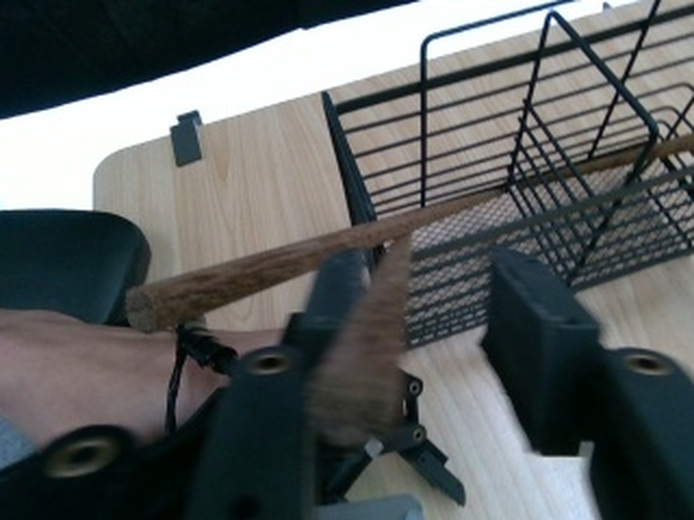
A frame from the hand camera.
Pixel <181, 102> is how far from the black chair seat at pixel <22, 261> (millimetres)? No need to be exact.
972
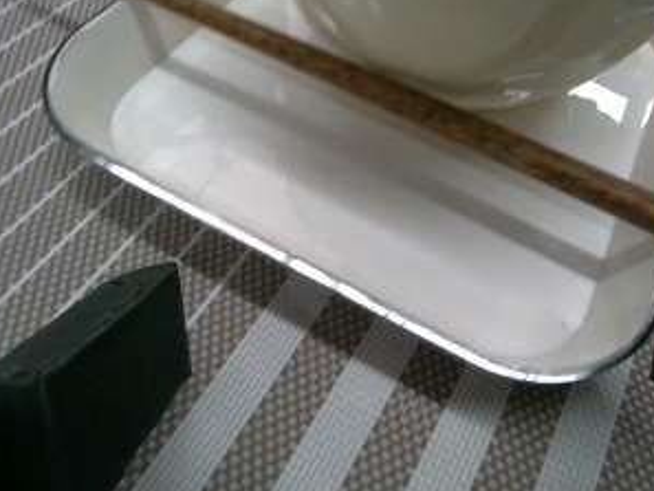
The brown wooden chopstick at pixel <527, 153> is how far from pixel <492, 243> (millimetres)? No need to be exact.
25
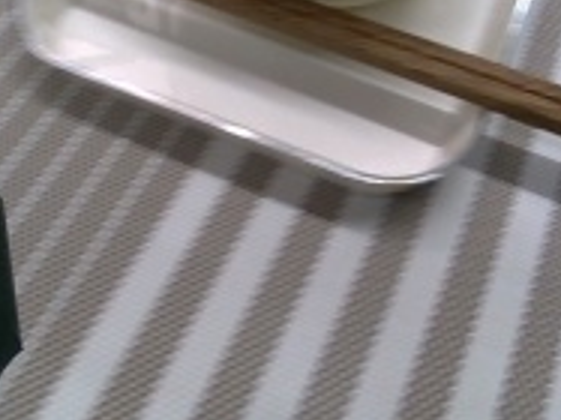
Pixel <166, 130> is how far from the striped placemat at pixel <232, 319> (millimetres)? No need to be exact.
65
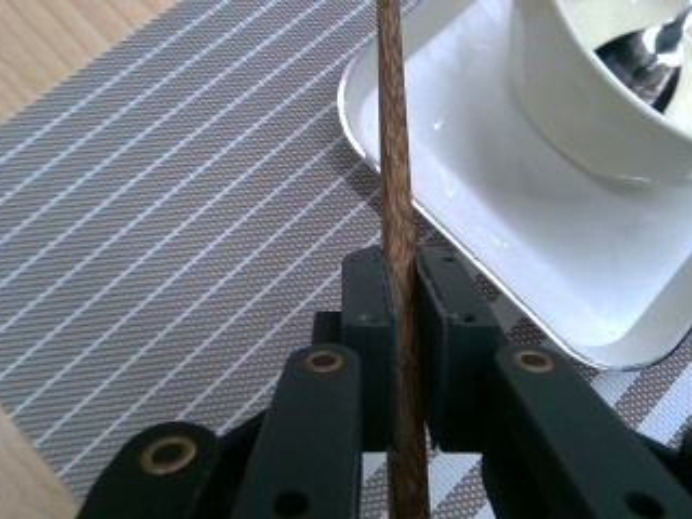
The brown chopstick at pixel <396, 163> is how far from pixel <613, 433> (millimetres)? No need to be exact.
72
